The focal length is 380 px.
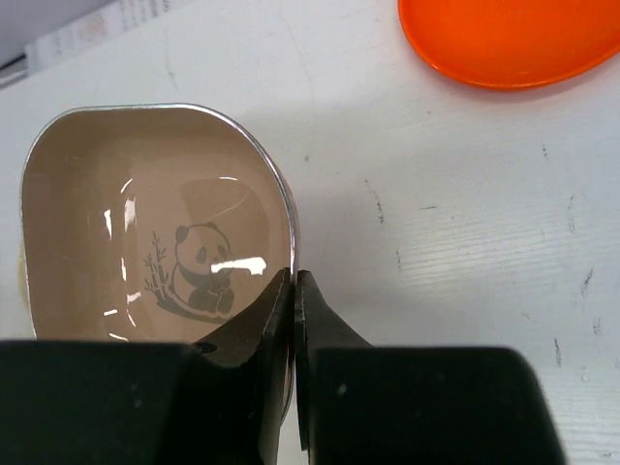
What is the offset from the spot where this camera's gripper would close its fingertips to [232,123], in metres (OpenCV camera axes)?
(-0.027, -0.065, 0.011)

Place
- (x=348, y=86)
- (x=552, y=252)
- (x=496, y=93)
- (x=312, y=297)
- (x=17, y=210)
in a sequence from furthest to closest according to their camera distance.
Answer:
1. (x=17, y=210)
2. (x=348, y=86)
3. (x=496, y=93)
4. (x=552, y=252)
5. (x=312, y=297)

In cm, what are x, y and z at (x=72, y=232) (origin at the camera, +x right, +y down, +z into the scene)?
(-12.0, -0.3, 19.0)

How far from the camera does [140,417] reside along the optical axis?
1.19 inches

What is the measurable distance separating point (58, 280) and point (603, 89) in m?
0.32

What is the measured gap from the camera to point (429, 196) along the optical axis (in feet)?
0.82

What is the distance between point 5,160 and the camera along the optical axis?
0.42 metres

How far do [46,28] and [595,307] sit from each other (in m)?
0.58

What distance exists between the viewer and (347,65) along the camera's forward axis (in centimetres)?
28.2

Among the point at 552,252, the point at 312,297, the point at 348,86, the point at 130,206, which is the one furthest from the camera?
the point at 348,86

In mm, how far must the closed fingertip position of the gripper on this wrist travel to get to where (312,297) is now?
40

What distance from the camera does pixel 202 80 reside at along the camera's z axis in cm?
33.2

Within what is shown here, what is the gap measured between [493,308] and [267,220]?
0.15 m

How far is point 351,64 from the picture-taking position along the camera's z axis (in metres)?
0.28

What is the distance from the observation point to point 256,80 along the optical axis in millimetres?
311

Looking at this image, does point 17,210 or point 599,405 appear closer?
point 599,405

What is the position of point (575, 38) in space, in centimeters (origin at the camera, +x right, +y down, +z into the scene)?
(15.8, -11.9, 22.3)

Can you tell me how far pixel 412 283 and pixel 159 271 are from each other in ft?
0.51

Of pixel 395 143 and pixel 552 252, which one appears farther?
pixel 395 143

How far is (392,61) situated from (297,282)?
0.685 ft

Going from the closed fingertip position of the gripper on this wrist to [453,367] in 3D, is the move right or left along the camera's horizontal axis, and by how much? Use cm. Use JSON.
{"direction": "right", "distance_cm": 1.9}

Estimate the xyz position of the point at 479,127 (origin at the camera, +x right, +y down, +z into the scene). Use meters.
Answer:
(0.109, -0.072, 0.243)

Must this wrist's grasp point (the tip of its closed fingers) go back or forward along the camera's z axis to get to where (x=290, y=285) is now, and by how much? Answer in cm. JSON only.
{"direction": "back", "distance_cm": 2.3}

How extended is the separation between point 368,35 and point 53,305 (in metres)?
0.27

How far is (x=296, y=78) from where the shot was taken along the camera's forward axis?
0.30 meters

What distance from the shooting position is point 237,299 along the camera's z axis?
0.18 metres

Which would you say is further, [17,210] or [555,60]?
[17,210]
